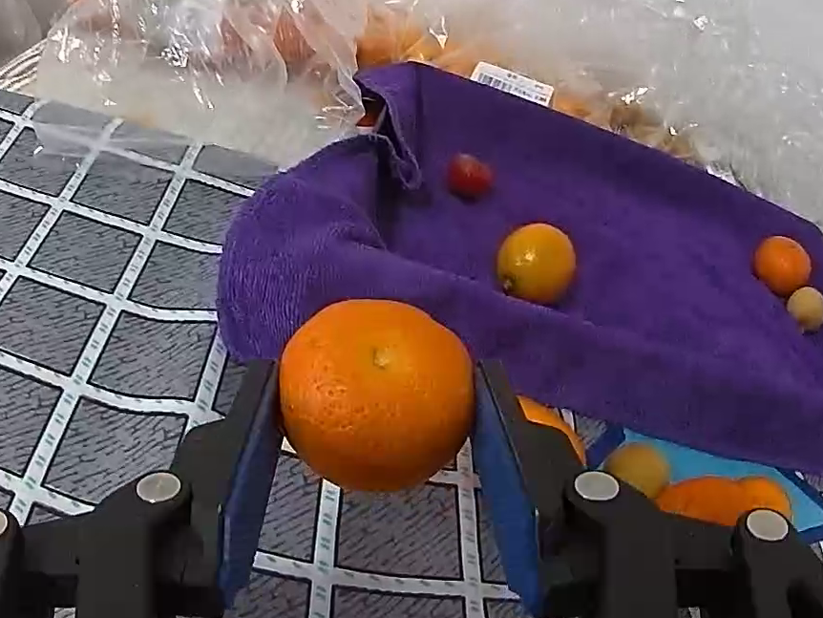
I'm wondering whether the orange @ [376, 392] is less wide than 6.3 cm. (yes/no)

Yes.

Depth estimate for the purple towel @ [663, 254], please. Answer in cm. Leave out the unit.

31

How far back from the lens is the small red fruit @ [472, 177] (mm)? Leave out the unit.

288

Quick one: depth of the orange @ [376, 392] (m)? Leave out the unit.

0.10

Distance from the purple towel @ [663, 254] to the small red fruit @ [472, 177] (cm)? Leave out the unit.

12

